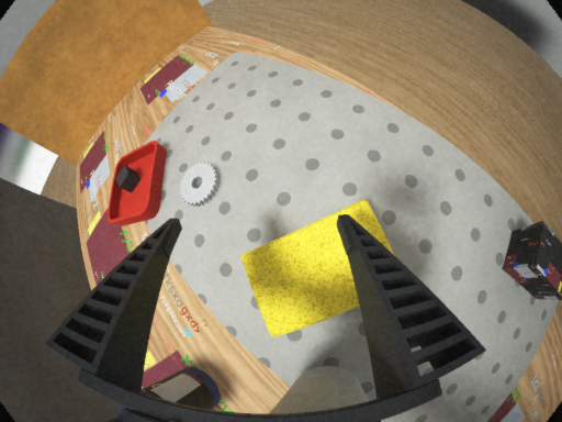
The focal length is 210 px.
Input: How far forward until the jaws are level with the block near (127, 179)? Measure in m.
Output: Approximately 0.140 m.
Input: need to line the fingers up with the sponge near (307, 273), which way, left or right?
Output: Right, no doubt.
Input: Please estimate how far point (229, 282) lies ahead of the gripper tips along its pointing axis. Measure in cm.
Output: Approx. 2.9 cm.
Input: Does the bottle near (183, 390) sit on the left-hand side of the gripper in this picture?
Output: Yes.
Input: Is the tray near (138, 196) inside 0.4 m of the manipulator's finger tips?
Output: Yes.
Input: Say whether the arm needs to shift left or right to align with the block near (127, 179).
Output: The answer is left.
